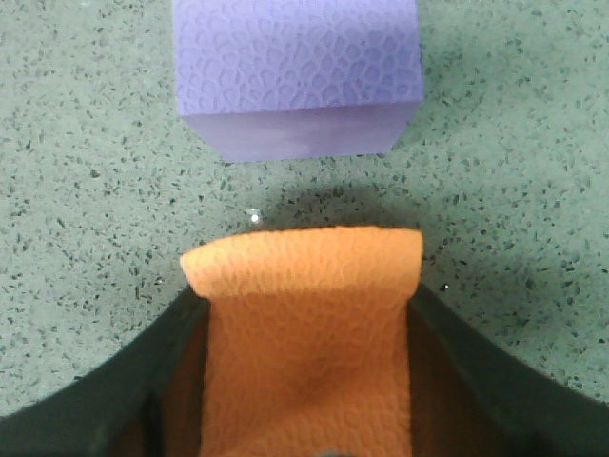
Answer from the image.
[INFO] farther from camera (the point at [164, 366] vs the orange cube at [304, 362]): The orange cube at [304, 362]
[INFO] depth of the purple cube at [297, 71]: 114 millimeters
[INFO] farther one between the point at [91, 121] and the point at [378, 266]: The point at [91, 121]
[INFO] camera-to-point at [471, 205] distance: 166 millimeters
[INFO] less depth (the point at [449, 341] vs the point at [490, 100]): The point at [449, 341]
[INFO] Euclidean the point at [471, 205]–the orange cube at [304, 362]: 94 millimeters
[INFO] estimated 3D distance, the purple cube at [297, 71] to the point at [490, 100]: 89 millimeters
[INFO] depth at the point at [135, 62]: 178 millimeters
